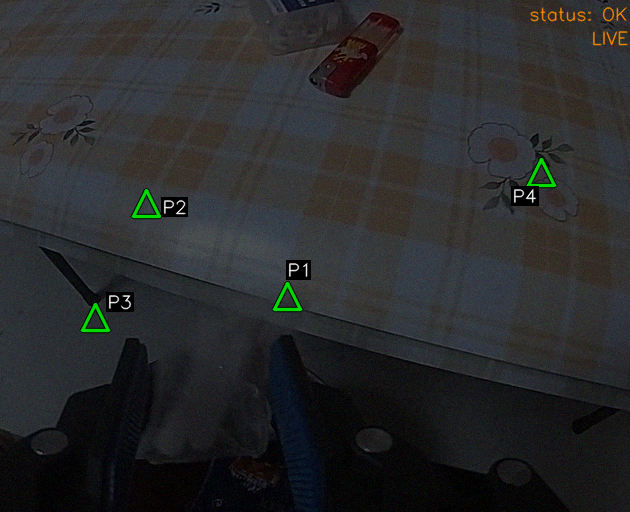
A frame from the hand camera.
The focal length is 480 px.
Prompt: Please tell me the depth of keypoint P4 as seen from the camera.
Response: 9.1 in

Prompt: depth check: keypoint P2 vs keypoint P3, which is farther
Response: keypoint P3

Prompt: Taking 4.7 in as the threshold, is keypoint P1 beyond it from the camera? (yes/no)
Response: yes

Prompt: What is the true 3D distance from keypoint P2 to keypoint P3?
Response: 23.2 in

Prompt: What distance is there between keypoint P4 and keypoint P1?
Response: 5.8 in

